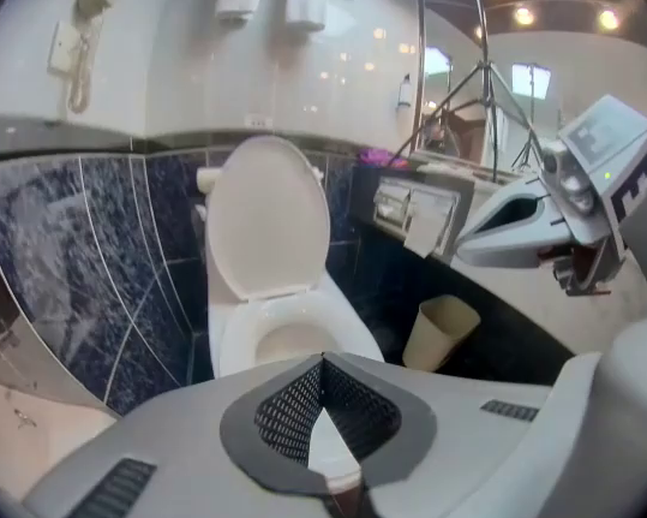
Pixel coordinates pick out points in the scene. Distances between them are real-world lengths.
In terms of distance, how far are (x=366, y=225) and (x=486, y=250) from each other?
64.7 centimetres

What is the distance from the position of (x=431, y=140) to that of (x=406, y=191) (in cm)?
58.3

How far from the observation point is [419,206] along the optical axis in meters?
0.497

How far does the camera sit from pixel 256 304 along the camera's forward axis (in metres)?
0.487

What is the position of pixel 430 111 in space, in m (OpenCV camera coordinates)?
(0.575, -0.798, 0.742)

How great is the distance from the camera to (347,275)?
1.045 metres

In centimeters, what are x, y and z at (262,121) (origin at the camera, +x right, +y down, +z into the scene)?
(-21.4, -48.5, 53.8)

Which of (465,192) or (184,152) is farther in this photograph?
(184,152)

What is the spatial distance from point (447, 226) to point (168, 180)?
89.0 centimetres

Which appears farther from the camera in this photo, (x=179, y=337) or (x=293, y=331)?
(x=179, y=337)

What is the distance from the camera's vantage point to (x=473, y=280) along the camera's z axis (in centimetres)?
38.1

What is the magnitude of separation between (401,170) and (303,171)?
31.5 centimetres

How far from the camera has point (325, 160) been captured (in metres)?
0.699

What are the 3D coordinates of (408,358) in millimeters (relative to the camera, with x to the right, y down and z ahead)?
(395, 459, 732)

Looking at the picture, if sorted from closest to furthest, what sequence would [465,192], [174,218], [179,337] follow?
[465,192]
[174,218]
[179,337]

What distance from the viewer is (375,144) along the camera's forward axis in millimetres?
749

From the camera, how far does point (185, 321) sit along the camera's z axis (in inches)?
28.48

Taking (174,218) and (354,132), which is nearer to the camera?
(174,218)

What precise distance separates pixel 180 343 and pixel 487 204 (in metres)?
0.992

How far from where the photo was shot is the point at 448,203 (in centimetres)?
41.4

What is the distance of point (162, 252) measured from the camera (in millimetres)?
581

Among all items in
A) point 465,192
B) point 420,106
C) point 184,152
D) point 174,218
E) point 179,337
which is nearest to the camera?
point 465,192

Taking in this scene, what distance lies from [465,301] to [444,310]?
0.106 meters
